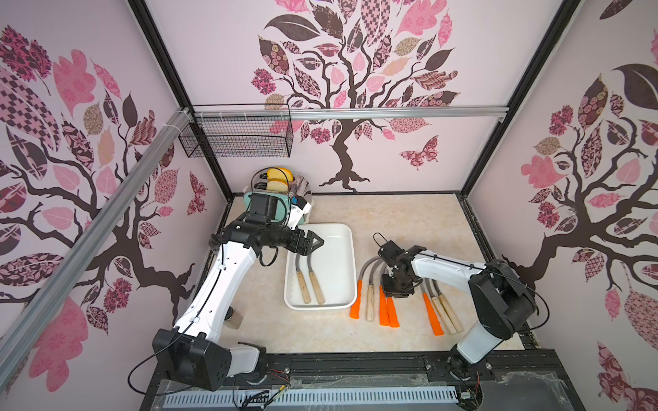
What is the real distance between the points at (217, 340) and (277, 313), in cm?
46.6
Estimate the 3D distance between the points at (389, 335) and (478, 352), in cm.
28.9
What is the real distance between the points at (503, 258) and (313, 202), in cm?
84.2
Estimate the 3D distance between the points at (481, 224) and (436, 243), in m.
0.298
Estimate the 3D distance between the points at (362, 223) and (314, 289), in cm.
37.3
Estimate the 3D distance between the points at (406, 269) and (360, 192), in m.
0.645
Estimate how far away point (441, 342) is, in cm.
81.1
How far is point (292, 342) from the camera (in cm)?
81.3
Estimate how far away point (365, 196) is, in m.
1.234
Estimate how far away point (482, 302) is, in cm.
47.7
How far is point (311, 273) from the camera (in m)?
0.936
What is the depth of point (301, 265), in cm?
98.1
